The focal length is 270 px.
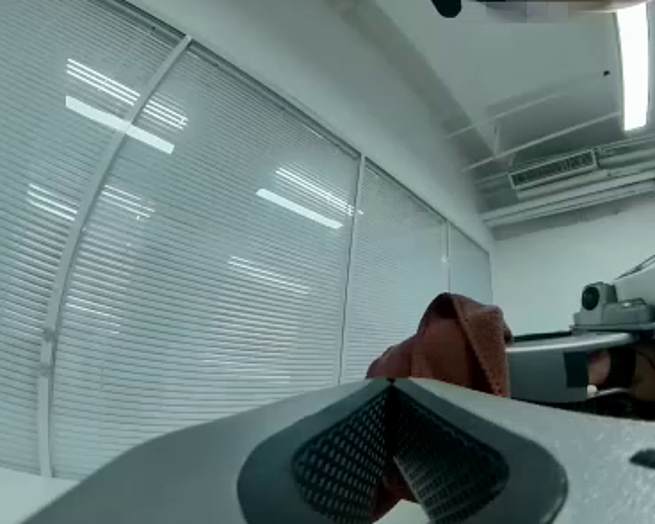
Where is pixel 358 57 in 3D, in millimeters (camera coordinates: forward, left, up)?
(1617, -152, 1435)

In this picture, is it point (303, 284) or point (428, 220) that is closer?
point (303, 284)

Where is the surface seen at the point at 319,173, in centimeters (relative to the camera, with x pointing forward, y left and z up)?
(129.9, 4.9, 43.1)

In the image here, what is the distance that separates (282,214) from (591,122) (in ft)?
8.817

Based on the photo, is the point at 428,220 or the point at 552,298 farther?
the point at 552,298

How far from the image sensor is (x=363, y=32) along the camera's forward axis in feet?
5.570

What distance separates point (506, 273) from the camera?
105.98 inches

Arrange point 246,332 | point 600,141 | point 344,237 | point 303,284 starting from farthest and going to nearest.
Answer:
point 600,141 > point 344,237 > point 303,284 > point 246,332

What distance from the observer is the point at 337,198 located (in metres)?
1.341

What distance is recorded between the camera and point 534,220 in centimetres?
266.4

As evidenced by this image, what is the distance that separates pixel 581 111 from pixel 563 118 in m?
0.197

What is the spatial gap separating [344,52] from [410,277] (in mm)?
1560

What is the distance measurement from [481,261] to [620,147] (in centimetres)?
204.2

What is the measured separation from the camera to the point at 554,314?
2.169m

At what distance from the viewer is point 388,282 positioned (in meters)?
1.481

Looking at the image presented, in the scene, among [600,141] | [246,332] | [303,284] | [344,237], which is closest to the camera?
[246,332]

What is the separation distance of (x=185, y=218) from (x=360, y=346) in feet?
3.000

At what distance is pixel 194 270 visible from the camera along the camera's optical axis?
89.3 centimetres

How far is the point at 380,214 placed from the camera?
1.527 metres

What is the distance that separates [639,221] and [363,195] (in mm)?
3256

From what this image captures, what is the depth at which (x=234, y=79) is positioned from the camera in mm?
1064

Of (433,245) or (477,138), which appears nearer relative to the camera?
(433,245)

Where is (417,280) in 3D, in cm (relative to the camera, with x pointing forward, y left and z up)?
(167.2, -57.7, -12.6)
